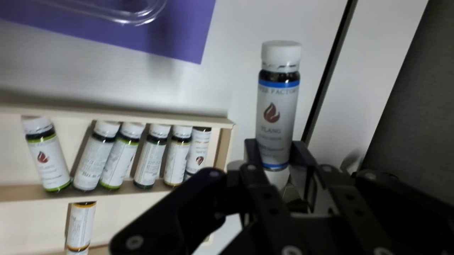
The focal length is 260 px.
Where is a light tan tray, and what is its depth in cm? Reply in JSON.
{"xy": [212, 121], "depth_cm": 30.9}
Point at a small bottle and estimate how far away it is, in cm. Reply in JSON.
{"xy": [278, 106], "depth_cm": 14.7}
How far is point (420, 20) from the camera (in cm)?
42.8
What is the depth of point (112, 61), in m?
0.264
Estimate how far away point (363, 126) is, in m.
0.461
